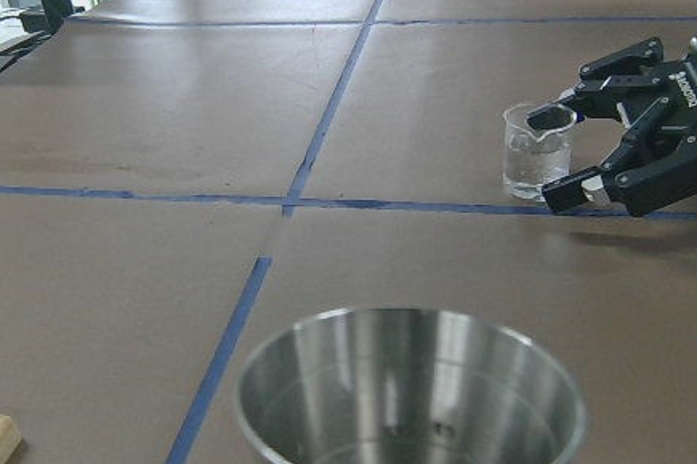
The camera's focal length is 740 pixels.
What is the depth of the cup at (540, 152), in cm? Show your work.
Physical size ~ 4.4 cm
Opposite edges: (505, 149), (569, 155)
Size in the image = sqrt((569 - 505)**2 + (155 - 149)**2) = 64 px
Distance = focal length * physical size / size in the image = 740 * 4.4 / 64 = 50.9 cm
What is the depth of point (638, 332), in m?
0.42
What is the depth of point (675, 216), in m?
0.51
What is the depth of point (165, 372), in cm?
42.5
